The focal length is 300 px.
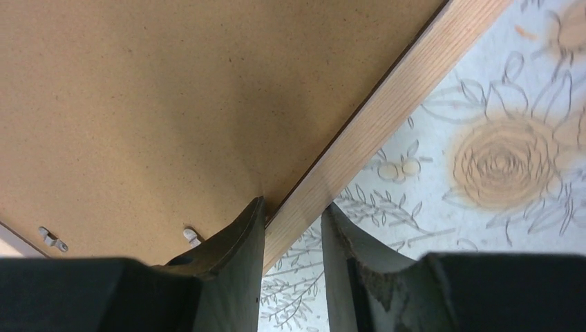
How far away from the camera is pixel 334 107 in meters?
0.13

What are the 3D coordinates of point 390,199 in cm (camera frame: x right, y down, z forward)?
(4.6, 1.5, 14.6)

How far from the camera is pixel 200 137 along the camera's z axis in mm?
147

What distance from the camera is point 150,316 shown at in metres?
0.03

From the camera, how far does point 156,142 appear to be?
0.502 feet

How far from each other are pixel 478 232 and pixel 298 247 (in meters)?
0.09

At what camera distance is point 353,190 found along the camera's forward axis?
149 millimetres

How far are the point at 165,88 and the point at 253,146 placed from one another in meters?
0.05

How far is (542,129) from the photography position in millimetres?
121

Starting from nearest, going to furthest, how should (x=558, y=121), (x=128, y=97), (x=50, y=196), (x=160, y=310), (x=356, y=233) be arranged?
1. (x=160, y=310)
2. (x=356, y=233)
3. (x=558, y=121)
4. (x=128, y=97)
5. (x=50, y=196)

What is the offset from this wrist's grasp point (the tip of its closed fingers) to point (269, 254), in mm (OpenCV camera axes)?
(-13, 27, 9)

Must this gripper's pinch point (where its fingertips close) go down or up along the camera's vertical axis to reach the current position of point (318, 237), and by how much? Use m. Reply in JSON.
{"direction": "down", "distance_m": 0.019}

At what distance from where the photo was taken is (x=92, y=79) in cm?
14.7

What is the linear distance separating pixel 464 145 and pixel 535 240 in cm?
5.8

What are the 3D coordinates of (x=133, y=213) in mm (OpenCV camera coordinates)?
(-95, 26, 173)

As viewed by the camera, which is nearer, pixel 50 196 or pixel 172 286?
pixel 172 286

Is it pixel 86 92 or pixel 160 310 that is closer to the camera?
pixel 160 310

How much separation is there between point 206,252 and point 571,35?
147 mm

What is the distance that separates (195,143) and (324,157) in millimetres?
65

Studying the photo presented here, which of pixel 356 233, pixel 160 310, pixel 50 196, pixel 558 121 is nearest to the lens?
pixel 160 310

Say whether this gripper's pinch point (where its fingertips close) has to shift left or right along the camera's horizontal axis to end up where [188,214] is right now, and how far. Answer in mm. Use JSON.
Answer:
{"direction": "left", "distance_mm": 59}

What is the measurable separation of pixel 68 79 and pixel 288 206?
12.9cm

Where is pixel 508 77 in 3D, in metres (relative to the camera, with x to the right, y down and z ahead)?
(0.085, -0.037, 0.117)

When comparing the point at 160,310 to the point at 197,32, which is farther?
the point at 197,32

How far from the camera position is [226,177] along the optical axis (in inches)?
5.99

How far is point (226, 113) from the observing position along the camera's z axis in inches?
5.50

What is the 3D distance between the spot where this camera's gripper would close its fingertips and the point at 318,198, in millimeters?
15
